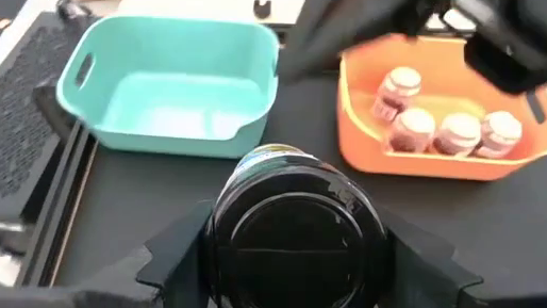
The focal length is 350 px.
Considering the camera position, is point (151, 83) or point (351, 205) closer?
point (351, 205)

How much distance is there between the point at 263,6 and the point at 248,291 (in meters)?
0.507

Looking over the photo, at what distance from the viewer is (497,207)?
0.363m

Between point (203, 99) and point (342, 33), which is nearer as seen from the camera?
point (342, 33)

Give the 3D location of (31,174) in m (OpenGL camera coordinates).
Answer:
(-0.478, -0.040, -0.653)

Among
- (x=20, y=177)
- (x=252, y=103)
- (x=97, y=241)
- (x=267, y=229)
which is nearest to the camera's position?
(x=267, y=229)

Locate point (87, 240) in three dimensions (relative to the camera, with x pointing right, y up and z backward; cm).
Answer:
(-17.5, -8.1, -31.3)

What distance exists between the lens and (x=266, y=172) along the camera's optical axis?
8.0 centimetres

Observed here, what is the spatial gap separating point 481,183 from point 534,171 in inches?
2.70

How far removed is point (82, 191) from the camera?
1.117ft

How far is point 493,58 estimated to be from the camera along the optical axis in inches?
7.30

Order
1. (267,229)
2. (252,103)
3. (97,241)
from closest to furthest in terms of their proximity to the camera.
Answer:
1. (267,229)
2. (97,241)
3. (252,103)

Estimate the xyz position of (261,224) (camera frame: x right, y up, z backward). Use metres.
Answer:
(-0.003, -0.016, -0.077)

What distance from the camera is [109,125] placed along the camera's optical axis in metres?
0.385

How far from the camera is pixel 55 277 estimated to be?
292 mm

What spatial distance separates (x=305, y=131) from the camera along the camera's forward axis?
402 mm

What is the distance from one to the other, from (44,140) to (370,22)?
0.755 meters

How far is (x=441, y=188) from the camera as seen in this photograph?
1.220ft

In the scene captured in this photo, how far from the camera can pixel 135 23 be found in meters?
0.384

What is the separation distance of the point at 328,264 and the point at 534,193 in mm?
398

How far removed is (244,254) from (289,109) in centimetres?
35.8

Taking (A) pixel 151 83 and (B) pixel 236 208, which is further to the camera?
(A) pixel 151 83

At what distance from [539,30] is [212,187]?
284mm
